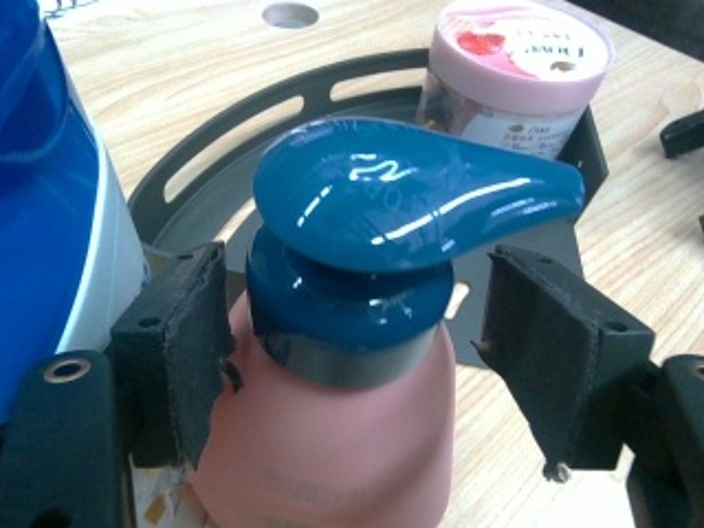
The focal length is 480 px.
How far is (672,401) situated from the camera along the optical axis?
0.064 metres

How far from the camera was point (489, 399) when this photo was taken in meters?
0.211

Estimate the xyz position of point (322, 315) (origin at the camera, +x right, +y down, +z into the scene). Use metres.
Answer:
(-0.005, 0.008, 0.073)

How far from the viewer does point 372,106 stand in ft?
1.086

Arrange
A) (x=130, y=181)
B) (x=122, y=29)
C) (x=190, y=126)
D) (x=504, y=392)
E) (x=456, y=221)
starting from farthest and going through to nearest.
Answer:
1. (x=122, y=29)
2. (x=190, y=126)
3. (x=130, y=181)
4. (x=504, y=392)
5. (x=456, y=221)

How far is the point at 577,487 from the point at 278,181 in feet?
0.618

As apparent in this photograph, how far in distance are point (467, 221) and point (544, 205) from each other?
0.011 m

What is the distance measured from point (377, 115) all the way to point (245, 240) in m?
0.140

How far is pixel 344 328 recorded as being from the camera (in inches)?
2.86

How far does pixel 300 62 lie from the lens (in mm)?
367

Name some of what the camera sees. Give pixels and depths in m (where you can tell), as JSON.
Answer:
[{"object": "dark fan-shaped rack", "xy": [201, 166]}, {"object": "pink pump bottle", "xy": [333, 438], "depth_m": 0.087}, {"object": "pink-lidded tub", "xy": [520, 67], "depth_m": 0.248}]

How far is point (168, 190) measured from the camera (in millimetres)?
245

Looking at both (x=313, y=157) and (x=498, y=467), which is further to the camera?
(x=498, y=467)

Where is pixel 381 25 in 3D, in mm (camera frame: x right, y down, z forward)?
(25, -208, 418)

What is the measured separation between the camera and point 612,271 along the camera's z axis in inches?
10.43

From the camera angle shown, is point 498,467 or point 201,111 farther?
point 201,111

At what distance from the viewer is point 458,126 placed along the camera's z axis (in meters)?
0.274

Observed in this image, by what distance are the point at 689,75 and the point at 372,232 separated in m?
0.461
